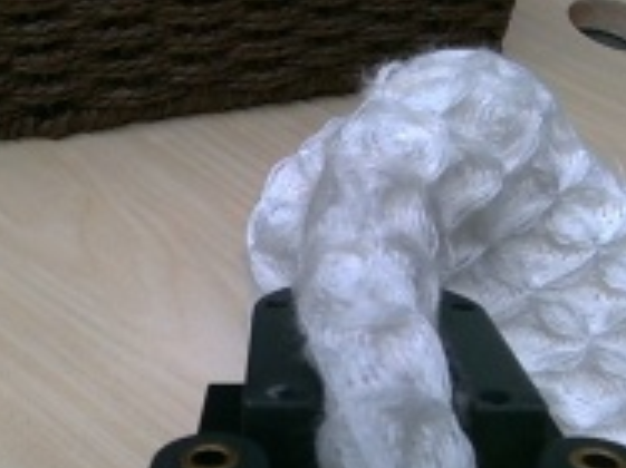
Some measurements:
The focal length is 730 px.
* **depth at pixel 85,279 (cm):** 23
* **further back: pixel 453,165 or pixel 326,322:** pixel 453,165
* **pixel 326,322 to pixel 85,279 straight line (cm):** 16
* **pixel 169,111 vs pixel 533,158 farther:** pixel 169,111
* **viewer distance to pixel 28,325 (cm):** 21
* **pixel 28,325 to pixel 590,245 dist (cm):** 16
